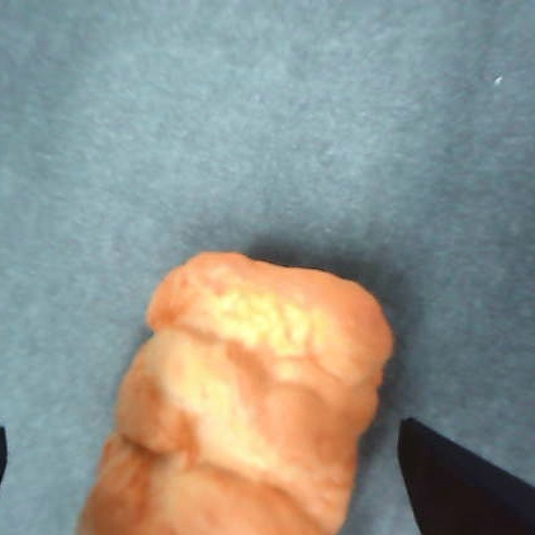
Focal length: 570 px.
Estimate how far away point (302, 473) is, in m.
0.114
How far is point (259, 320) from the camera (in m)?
0.122
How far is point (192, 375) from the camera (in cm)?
11.9
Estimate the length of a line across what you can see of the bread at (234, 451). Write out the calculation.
Physical span: about 5.3 cm
Opposite edges: (116, 419), (352, 483)
Span in the image = sqrt((352 - 116)^2 + (483 - 419)^2) = 245 px
